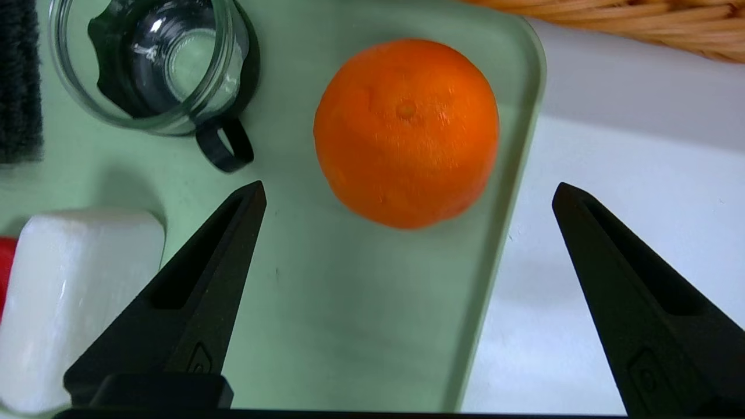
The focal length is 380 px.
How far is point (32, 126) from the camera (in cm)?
20.8
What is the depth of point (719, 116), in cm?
18.9
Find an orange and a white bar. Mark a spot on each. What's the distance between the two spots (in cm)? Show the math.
Orange: pixel (408, 128), depth ~ 12.5 cm
White bar: pixel (75, 291), depth ~ 15.7 cm
Offset in the image plane ~ 14.9 cm
Depth offset = 15.7 - 12.5 = 3.2 cm
Straight-line distance = sqrt(offset in the image plane**2 + depth offset**2) = sqrt(14.9**2 + 3.2**2) = 15.2 cm
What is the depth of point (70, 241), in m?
0.153
